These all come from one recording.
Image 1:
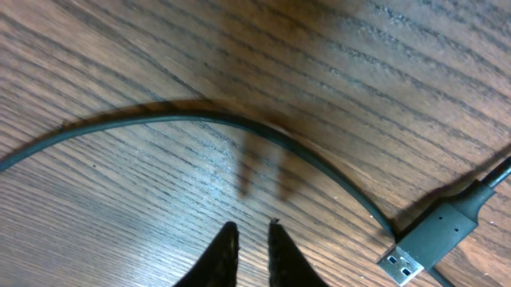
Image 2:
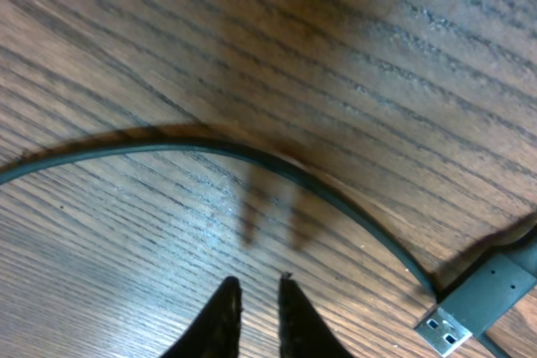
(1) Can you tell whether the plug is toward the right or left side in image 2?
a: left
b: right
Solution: b
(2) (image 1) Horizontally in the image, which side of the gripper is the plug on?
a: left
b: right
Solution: b
